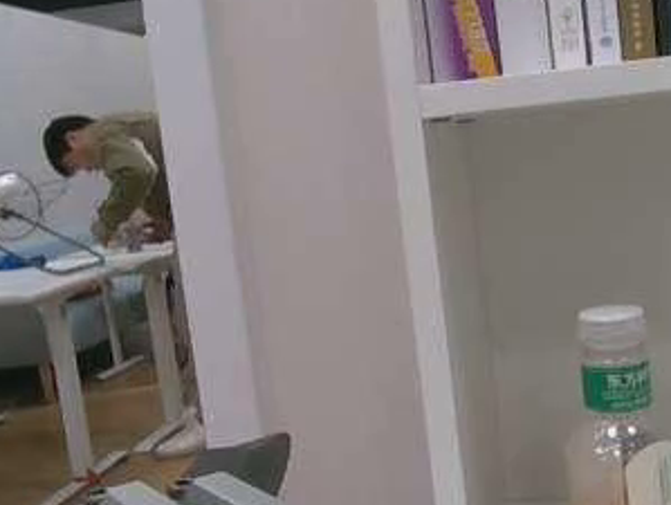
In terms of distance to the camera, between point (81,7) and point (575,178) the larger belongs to point (81,7).
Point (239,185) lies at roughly 78.2 centimetres from the camera.
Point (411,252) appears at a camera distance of 49.7 centimetres.
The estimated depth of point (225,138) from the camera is 77.9 centimetres.
